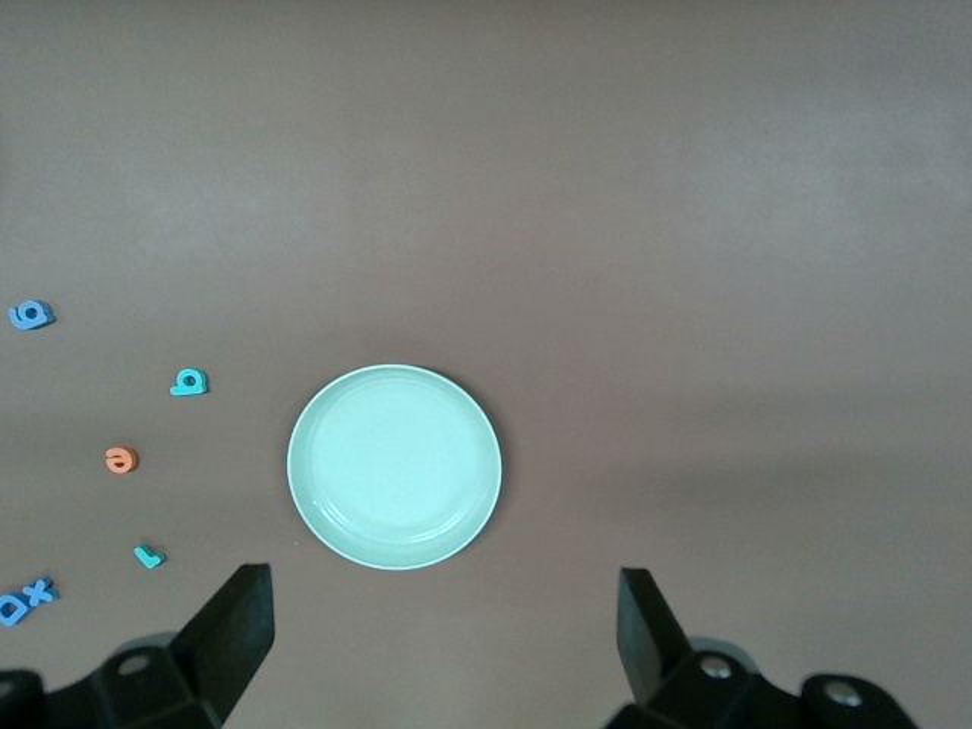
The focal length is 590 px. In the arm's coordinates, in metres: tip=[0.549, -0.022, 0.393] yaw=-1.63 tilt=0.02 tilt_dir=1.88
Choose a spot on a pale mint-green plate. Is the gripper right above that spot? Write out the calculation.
Pale mint-green plate: at (392, 456)
Going straight down, the gripper lands at: (480, 379)
Gap right in the image ≈ -0.086 m
Gap up in the image ≈ -0.073 m
Image right, in the arm's axes = (cos(yaw), sin(yaw)) = (cos(-1.63), sin(-1.63)) = (-0.059, -0.998)
Image up, in the arm's axes = (-sin(yaw), cos(yaw)) = (0.998, -0.059)
Move = gap right × image right + gap up × image up = -0.086 × (-0.059, -0.998) + (-0.073) × (0.998, -0.059) = (-0.068, 0.090) m
Goal = tip + move = (0.549, -0.022) + (-0.068, 0.090) = (0.481, 0.068) m
Length of the move = √((-0.068)² + 0.090²) = 0.113 m
Lined up (within 0.02 m)? 0.113 ≥ 0.02, so no
